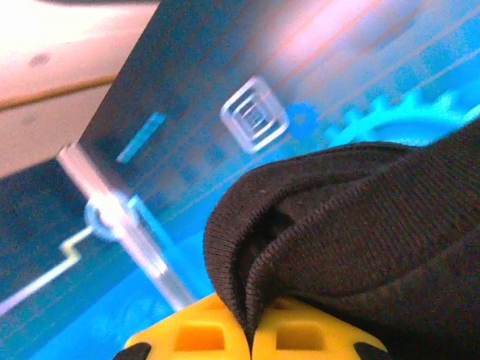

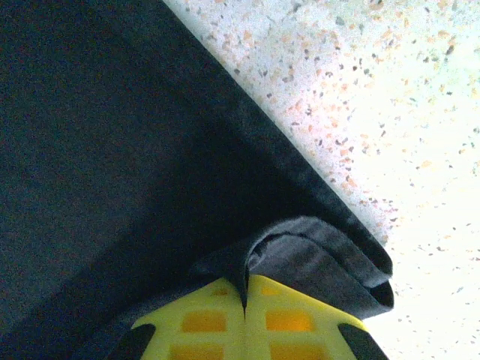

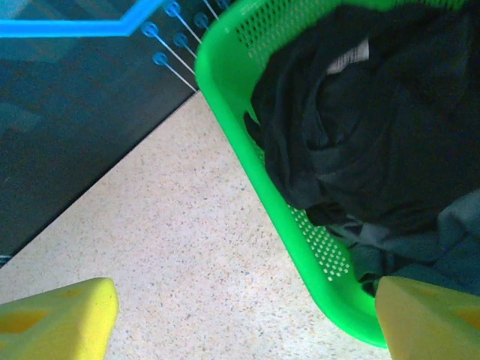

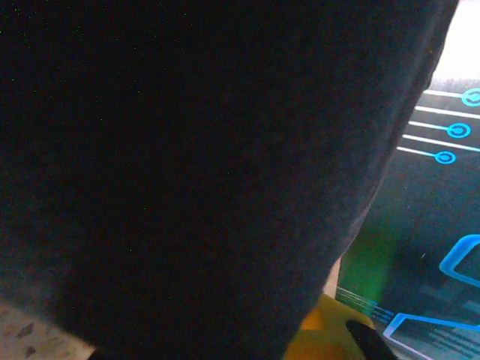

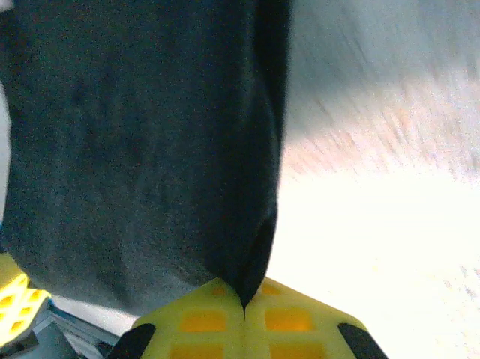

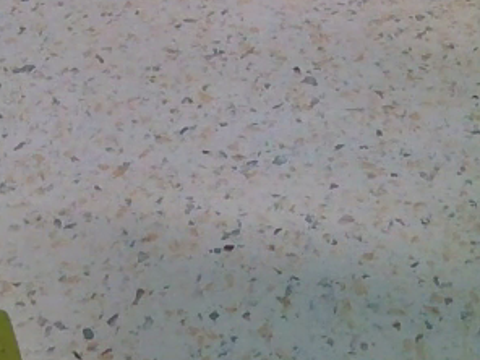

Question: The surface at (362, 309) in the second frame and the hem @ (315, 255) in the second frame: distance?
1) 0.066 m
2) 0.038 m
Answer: 2

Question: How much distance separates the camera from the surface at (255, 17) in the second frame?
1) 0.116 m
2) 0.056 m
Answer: 1

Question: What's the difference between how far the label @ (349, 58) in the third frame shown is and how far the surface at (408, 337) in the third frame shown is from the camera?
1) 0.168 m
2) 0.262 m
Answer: 1

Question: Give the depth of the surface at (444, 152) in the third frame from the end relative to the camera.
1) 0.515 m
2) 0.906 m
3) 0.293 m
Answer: 3

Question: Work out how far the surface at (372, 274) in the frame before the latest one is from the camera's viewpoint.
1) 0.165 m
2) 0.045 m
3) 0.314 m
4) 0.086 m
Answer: 1

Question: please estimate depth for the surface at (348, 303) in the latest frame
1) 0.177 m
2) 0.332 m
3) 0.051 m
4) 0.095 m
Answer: 1

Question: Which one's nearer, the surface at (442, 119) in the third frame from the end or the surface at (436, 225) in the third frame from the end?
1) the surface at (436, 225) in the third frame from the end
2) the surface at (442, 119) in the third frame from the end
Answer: 2

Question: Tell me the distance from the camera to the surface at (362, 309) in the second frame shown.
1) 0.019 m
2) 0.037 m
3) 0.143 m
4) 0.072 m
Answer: 3

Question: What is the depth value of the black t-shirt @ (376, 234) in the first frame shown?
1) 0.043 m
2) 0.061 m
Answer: 2

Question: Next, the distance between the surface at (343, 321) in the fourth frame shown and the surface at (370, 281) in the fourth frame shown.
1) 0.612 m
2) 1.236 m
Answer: 1

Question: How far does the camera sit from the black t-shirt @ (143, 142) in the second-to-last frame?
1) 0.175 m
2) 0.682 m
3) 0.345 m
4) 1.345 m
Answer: 1

